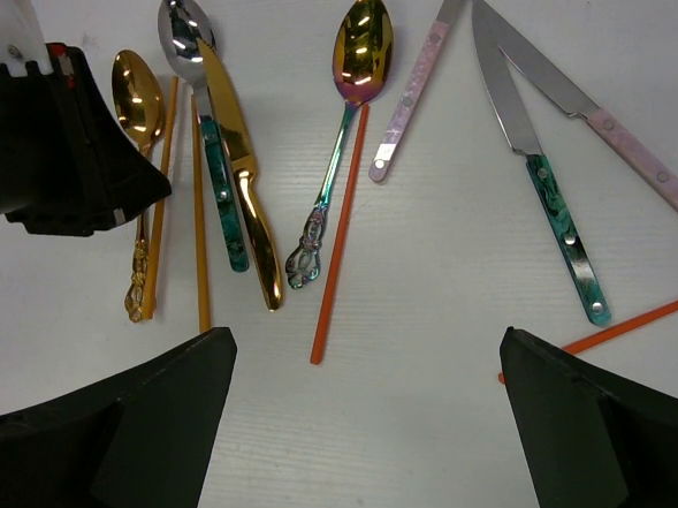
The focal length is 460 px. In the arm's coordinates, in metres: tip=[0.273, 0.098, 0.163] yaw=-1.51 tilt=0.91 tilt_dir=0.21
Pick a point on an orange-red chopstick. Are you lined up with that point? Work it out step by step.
Orange-red chopstick: pixel (328, 300)
Going straight down, the gripper lands at: (415, 315)
Gap right in the picture ≈ -0.060 m
Gap up in the picture ≈ 0.011 m
Picture right, in the arm's axes = (cos(yaw), sin(yaw)) = (cos(-1.51), sin(-1.51)) = (0.061, -0.998)
Picture up, in the arm's axes = (-sin(yaw), cos(yaw)) = (0.998, 0.061)
Move = gap right × picture right + gap up × picture up = -0.060 × (0.061, -0.998) + 0.011 × (0.998, 0.061) = (0.007, 0.061) m
New position = tip + move = (0.273, 0.098) + (0.007, 0.061) = (0.280, 0.159) m
Distance to move = √(0.007² + 0.061²) = 0.061 m
Lined up (within 0.02 m)? 0.061 ≥ 0.02, so no
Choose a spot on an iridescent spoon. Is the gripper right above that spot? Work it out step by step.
Iridescent spoon: pixel (364, 45)
Going straight down, the gripper lands at: (415, 315)
Gap right in the picture ≈ -0.028 m
Gap up in the picture ≈ 0.177 m
Picture right, in the arm's axes = (cos(yaw), sin(yaw)) = (cos(-1.51), sin(-1.51)) = (0.061, -0.998)
Picture up, in the arm's axes = (-sin(yaw), cos(yaw)) = (0.998, 0.061)
Move = gap right × picture right + gap up × picture up = -0.028 × (0.061, -0.998) + 0.177 × (0.998, 0.061) = (0.175, 0.039) m
New position = tip + move = (0.273, 0.098) + (0.175, 0.039) = (0.448, 0.137) m
Distance to move = √(0.175² + 0.039²) = 0.179 m
Lined up (within 0.02 m)? 0.179 ≥ 0.02, so no
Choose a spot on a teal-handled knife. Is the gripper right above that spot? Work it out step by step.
Teal-handled knife: pixel (510, 110)
Going straight down, the gripper lands at: (415, 315)
Gap right in the picture ≈ 0.065 m
Gap up in the picture ≈ 0.136 m
Picture right, in the arm's axes = (cos(yaw), sin(yaw)) = (cos(-1.51), sin(-1.51)) = (0.061, -0.998)
Picture up, in the arm's axes = (-sin(yaw), cos(yaw)) = (0.998, 0.061)
Move = gap right × picture right + gap up × picture up = 0.065 × (0.061, -0.998) + 0.136 × (0.998, 0.061) = (0.140, -0.057) m
New position = tip + move = (0.273, 0.098) + (0.140, -0.057) = (0.413, 0.041) m
Distance to move = √(0.140² + (-0.057)²) = 0.151 m
Lined up (within 0.02 m)? 0.151 ≥ 0.02, so no
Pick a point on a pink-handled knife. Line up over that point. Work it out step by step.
Pink-handled knife: pixel (418, 81)
Going straight down, the gripper lands at: (415, 315)
Gap right in the picture ≈ 0.005 m
Gap up in the picture ≈ 0.160 m
Picture right, in the arm's axes = (cos(yaw), sin(yaw)) = (cos(-1.51), sin(-1.51)) = (0.061, -0.998)
Picture up, in the arm's axes = (-sin(yaw), cos(yaw)) = (0.998, 0.061)
Move = gap right × picture right + gap up × picture up = 0.005 × (0.061, -0.998) + 0.160 × (0.998, 0.061) = (0.160, 0.005) m
New position = tip + move = (0.273, 0.098) + (0.160, 0.005) = (0.433, 0.103) m
Distance to move = √(0.160² + 0.005²) = 0.160 m
Lined up before the move (within 0.02 m)? 0.160 ≥ 0.02, so no
